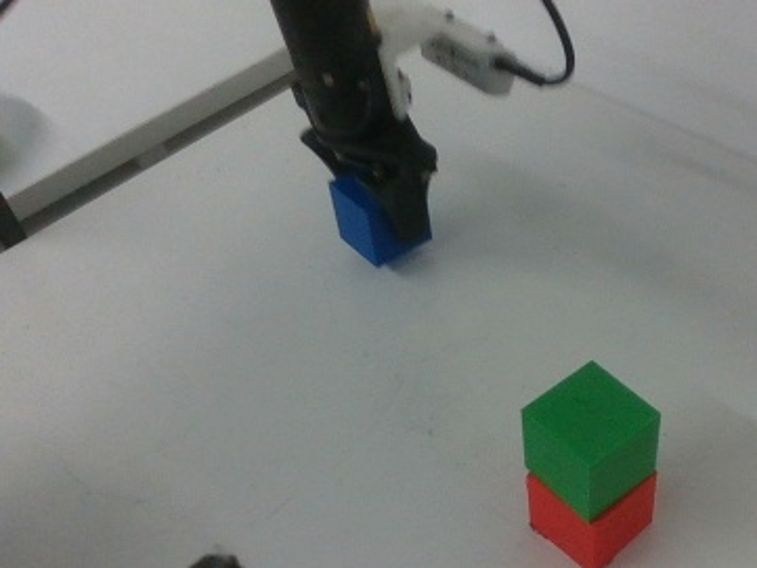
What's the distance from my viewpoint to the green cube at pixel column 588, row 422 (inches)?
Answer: 18.4 inches
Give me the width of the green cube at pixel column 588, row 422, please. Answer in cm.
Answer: 6.7 centimetres
